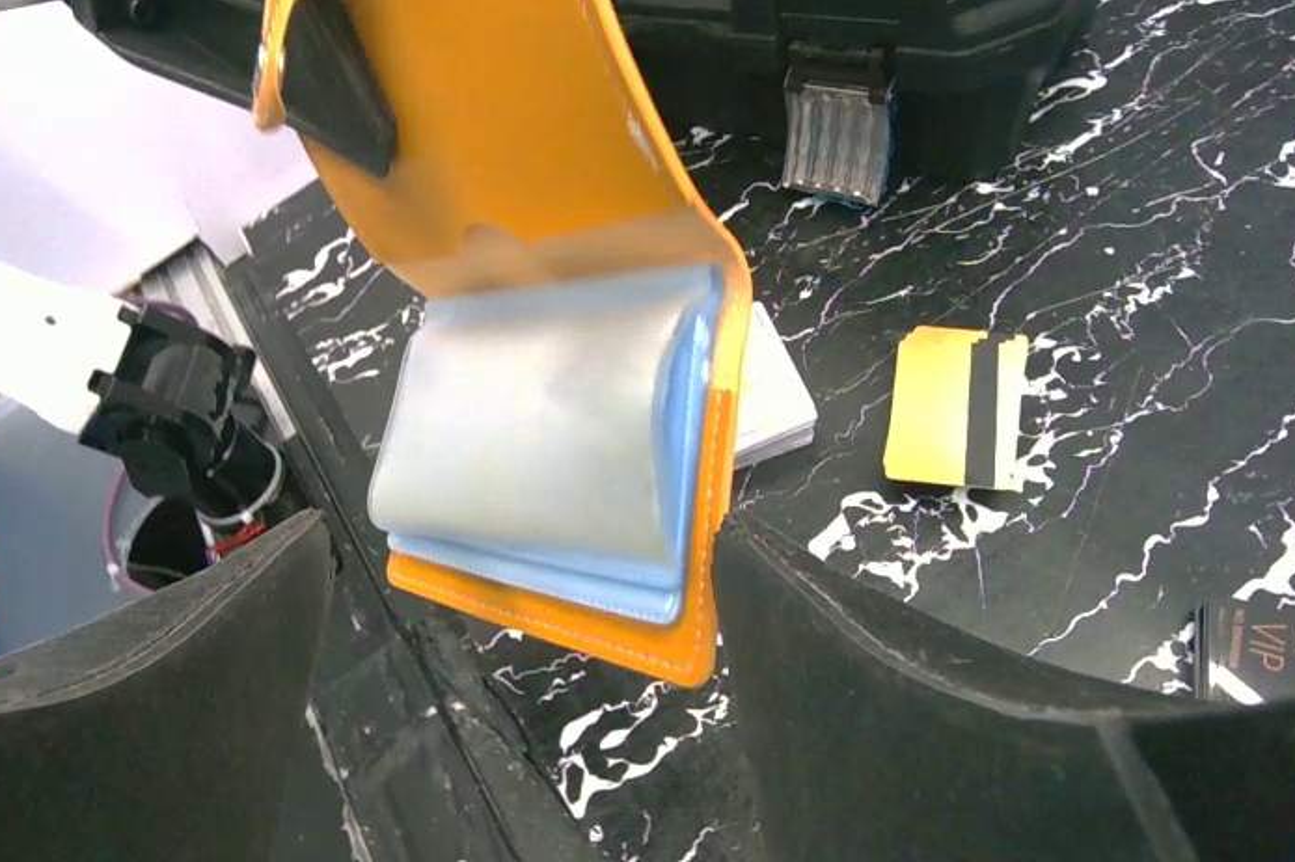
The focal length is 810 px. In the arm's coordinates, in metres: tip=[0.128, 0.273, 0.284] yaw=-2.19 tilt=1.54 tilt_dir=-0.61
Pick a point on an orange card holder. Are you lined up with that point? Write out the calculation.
Orange card holder: at (531, 192)
Going straight down, the gripper lands at: (564, 591)
Error right in the image ~ 0.012 m (as if seen from straight overhead; perspective puts the point's pixel left of the landing spot)
Error up in the image ~ 0.063 m
Image right, in the arm's axes = (cos(yaw), sin(yaw)) = (cos(-2.19), sin(-2.19)) = (-0.580, -0.814)
Image up, in the arm's axes = (-sin(yaw), cos(yaw)) = (0.814, -0.580)
Move = error right * image right + error up * image up = 0.012 * (-0.580, -0.814) + 0.063 * (0.814, -0.580) = (0.044, -0.046) m
Goal = tip + move = (0.128, 0.273) + (0.044, -0.046) = (0.172, 0.227) m
Distance to move = sqrt(0.044**2 + (-0.046)**2) = 0.064 m
Lined up (within 0.02 m)? 0.064 >= 0.02, so no
